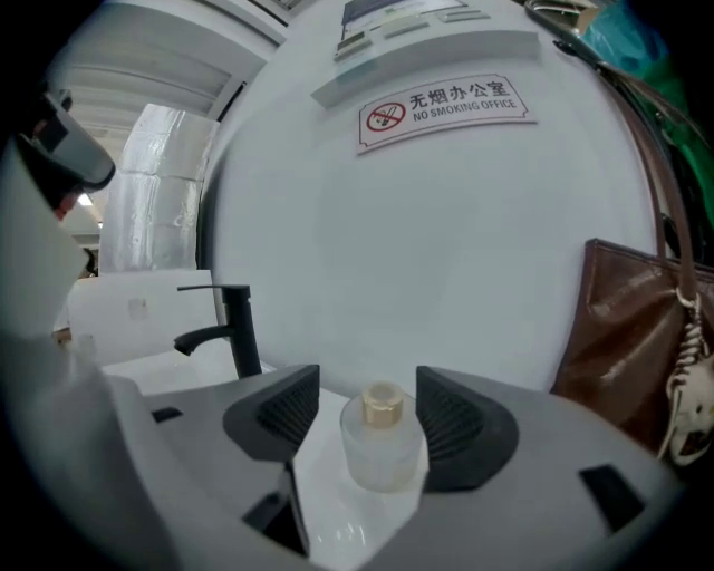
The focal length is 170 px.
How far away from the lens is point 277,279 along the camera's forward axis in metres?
0.322

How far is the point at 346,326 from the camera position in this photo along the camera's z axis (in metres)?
0.242

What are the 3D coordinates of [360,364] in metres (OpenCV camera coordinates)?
(0.000, 0.117, 0.232)

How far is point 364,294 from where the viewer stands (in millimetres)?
224

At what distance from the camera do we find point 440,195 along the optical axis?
0.557 ft

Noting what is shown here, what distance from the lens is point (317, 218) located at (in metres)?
0.264

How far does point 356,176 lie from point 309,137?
182 millimetres

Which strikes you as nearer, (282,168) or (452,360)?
(452,360)

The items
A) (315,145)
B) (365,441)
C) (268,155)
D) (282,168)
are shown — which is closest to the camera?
(365,441)

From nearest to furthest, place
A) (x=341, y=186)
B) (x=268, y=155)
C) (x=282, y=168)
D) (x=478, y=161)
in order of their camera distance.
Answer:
1. (x=478, y=161)
2. (x=341, y=186)
3. (x=282, y=168)
4. (x=268, y=155)

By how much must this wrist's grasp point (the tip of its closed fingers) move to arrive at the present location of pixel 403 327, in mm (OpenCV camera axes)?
(59, 0, 92)

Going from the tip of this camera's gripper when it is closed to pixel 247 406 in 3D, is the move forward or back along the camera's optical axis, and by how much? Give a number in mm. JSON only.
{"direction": "back", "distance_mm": 61}

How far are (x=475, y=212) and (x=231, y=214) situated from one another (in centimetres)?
64.6

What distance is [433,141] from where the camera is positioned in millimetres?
166

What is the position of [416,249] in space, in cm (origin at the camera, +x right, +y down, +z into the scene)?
(6.5, -4.0, 18.7)

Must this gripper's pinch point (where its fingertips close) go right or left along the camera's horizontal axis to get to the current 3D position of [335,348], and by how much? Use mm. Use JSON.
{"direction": "left", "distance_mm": 33}

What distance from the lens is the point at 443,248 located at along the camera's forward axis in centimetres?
17.2

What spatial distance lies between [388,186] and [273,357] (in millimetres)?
402

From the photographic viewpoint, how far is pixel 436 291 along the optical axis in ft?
0.582

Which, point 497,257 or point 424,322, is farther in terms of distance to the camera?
point 424,322

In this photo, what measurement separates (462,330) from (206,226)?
100.1cm

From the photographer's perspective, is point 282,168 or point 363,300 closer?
point 363,300

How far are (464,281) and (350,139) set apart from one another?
10.79 inches

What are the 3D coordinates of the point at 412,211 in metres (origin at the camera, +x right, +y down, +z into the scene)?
(0.062, -0.087, 0.187)

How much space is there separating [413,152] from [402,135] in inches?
1.46

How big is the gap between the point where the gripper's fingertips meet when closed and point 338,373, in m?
0.176

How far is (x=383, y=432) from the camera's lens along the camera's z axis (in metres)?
0.100
